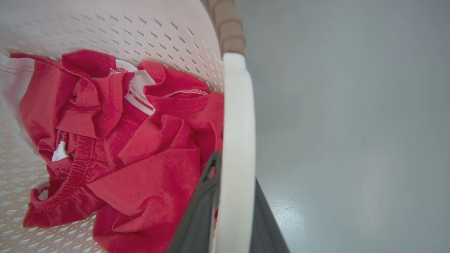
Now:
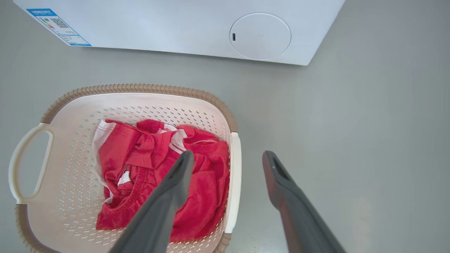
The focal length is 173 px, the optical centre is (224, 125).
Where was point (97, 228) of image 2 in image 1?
[25, 225]
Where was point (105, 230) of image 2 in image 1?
[40, 228]
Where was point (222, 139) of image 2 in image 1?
[217, 89]
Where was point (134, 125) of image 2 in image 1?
[62, 62]
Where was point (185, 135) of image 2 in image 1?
[152, 81]
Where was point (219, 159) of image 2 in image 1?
[208, 127]
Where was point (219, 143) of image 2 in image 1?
[211, 97]
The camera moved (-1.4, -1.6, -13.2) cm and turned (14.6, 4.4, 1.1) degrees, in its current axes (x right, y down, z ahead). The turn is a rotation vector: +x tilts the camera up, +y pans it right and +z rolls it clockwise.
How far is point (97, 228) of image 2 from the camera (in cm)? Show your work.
Same point in image 1: (25, 225)
Lens distortion: too large to triangulate
Estimated depth ~ 23.8 cm
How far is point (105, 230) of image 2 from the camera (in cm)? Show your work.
Same point in image 1: (40, 228)
Lens distortion: too large to triangulate
Estimated depth ~ 24.2 cm
